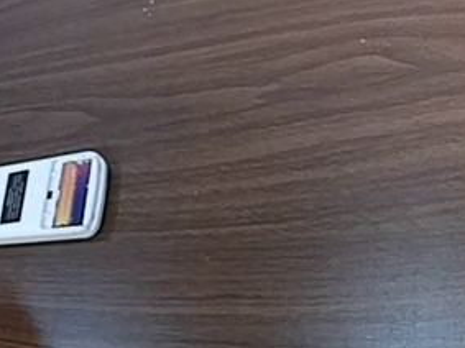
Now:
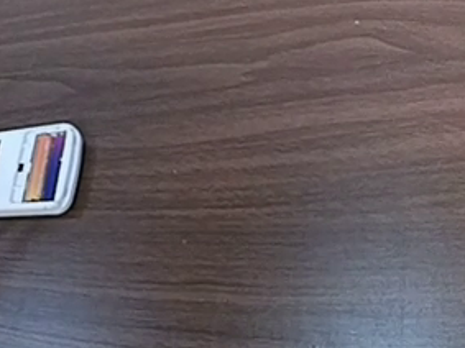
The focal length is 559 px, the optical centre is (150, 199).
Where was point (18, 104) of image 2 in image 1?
[45, 134]
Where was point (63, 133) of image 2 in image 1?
[88, 161]
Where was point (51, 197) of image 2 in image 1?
[80, 222]
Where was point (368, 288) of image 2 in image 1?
[382, 294]
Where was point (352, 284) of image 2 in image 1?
[366, 292]
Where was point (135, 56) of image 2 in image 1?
[154, 84]
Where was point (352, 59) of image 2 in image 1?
[359, 77]
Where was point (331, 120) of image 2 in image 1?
[341, 137]
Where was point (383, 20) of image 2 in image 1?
[388, 37]
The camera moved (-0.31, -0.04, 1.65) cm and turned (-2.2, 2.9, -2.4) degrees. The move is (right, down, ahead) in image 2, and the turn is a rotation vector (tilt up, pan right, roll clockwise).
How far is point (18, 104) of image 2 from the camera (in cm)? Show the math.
In image 1: (45, 134)
Lens distortion: small
Corrected for the turn = (45, 134) rotated by (2.2, -2.9, 2.4) degrees = (18, 106)
Shift in y = 106 - 104 = 2 px, too small to triangulate
Depth by eye ≈ 36.8 cm
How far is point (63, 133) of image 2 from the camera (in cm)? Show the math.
In image 1: (88, 161)
Lens distortion: small
Corrected for the turn = (88, 161) rotated by (2.2, -2.9, 2.4) degrees = (61, 136)
Shift in y = 136 - 133 = 3 px, too small to triangulate
Depth by eye ≈ 32.3 cm
